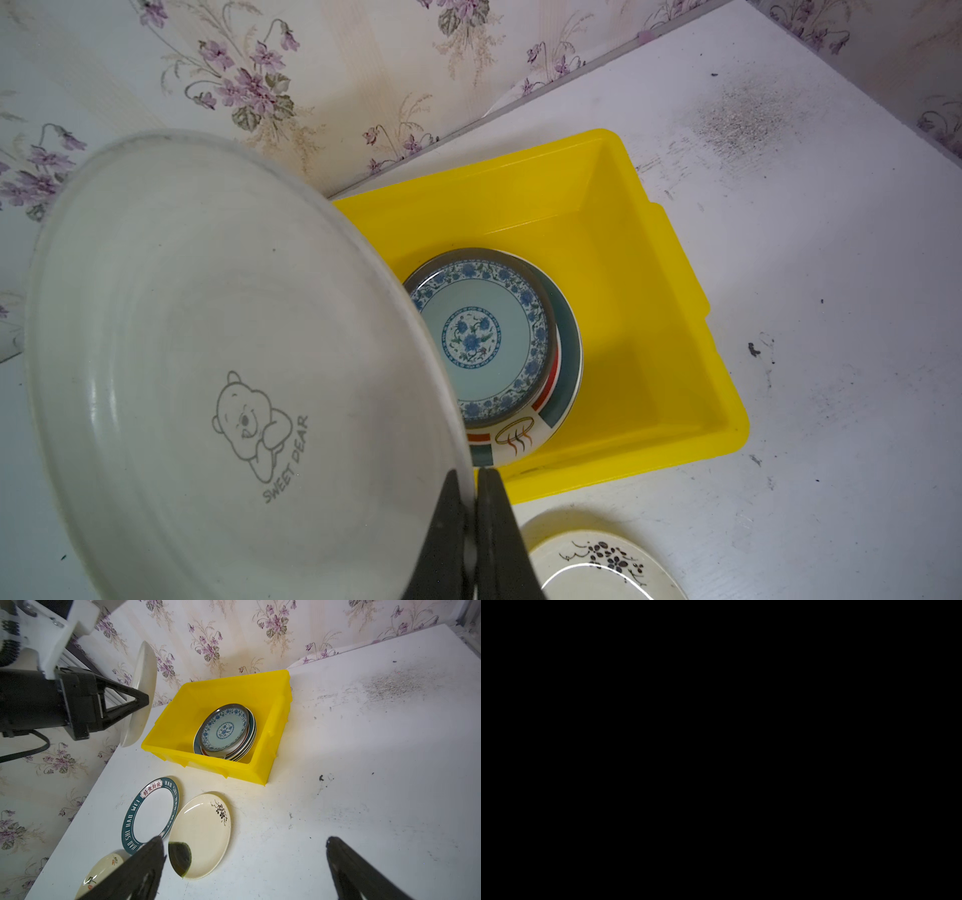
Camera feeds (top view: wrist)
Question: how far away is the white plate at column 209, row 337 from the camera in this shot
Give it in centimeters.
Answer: I'd say 13.0 cm.

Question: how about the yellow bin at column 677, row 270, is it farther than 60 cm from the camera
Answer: nope

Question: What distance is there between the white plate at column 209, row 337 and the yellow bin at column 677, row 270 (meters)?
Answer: ~0.271 m

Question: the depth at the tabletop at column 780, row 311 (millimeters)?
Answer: Around 319 mm.

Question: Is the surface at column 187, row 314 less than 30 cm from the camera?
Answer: yep

